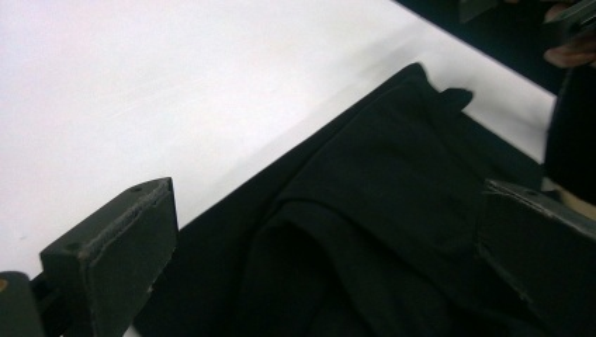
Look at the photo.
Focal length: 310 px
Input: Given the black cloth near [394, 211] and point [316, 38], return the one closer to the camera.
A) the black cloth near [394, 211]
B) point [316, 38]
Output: A
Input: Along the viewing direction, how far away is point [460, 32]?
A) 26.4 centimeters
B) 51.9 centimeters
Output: B
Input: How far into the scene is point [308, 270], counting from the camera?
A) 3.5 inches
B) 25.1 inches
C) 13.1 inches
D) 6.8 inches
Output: D
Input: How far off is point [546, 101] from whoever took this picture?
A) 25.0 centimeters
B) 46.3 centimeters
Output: B
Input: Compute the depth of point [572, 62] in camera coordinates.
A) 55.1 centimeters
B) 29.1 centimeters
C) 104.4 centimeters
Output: B
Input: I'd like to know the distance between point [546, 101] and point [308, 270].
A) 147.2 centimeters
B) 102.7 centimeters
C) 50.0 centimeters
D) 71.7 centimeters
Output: C
